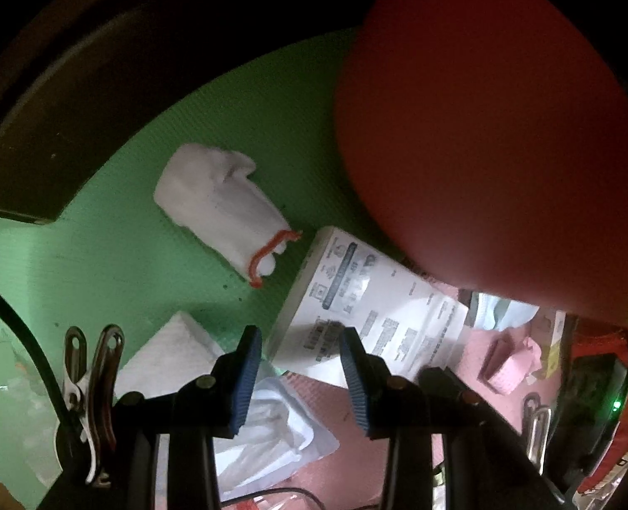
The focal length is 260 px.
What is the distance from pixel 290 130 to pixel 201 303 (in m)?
0.116

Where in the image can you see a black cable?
(21, 328)

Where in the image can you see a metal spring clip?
[96, 382]

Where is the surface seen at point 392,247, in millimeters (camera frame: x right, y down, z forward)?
(51, -5, 162)

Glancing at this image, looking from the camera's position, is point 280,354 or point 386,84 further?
point 280,354

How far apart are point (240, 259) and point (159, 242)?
0.053 m

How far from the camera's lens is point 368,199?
136 millimetres

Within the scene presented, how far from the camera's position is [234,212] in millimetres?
109

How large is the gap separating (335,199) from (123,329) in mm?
152

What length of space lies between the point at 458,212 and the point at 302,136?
0.341 ft

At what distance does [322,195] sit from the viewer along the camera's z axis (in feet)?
0.489

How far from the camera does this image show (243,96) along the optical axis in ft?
0.452

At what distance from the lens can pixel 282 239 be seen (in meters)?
0.117

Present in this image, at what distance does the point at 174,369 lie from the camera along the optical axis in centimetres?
10.4

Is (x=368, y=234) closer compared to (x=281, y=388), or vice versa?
(x=281, y=388)

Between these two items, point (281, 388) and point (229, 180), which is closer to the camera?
point (229, 180)

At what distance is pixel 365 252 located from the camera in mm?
124

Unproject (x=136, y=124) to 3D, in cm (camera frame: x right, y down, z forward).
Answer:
(-11.1, -8.5, 11.7)

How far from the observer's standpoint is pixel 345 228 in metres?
0.153
